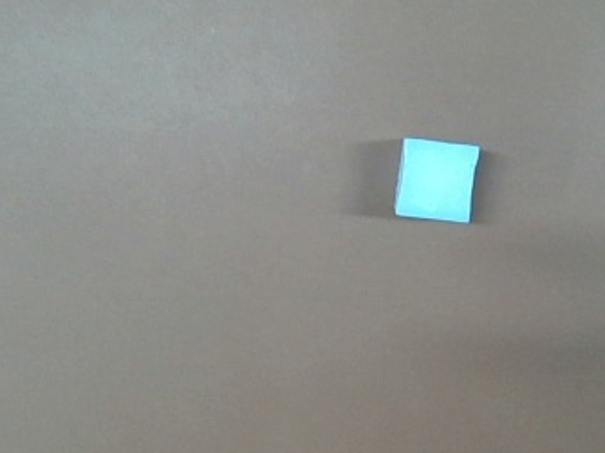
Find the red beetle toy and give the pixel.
I can't find the red beetle toy in this picture.
Locate a light blue block and estimate the distance from the camera (m).
column 439, row 181, 0.563 m
